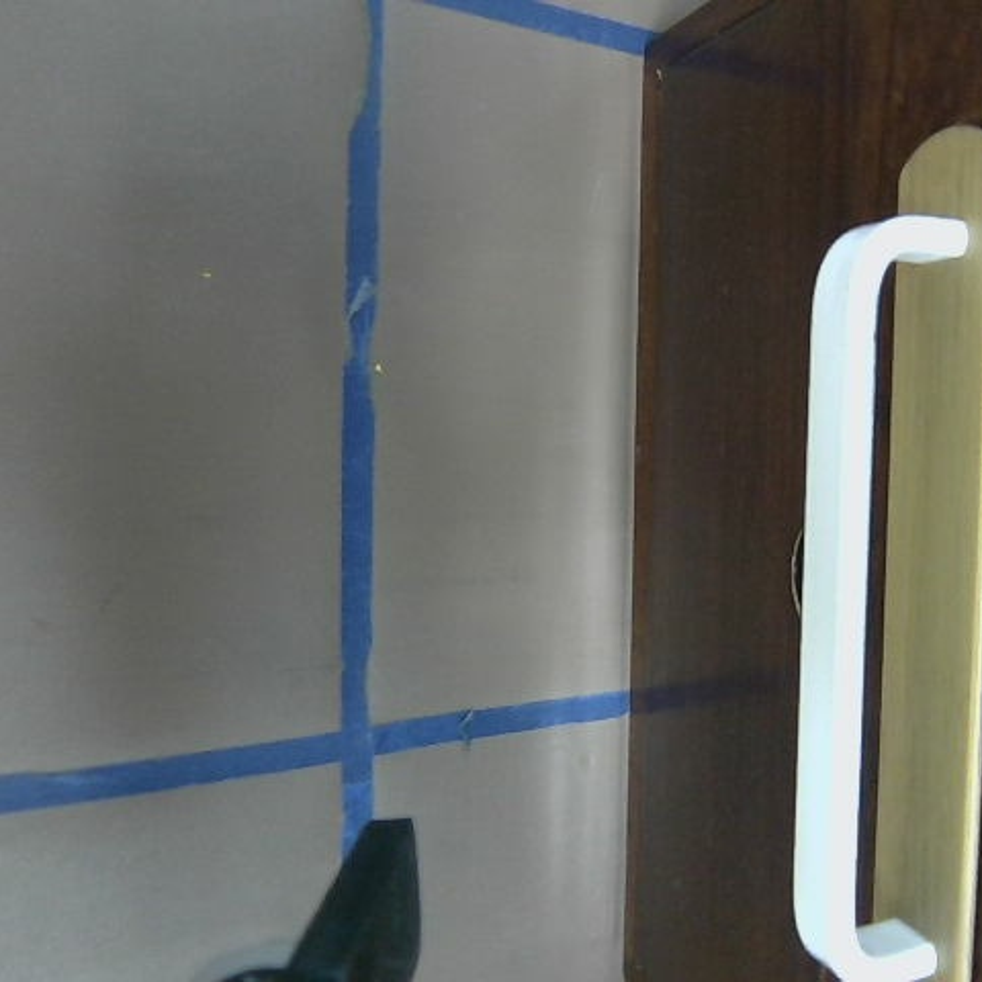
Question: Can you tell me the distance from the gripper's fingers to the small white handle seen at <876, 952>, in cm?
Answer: 8.0

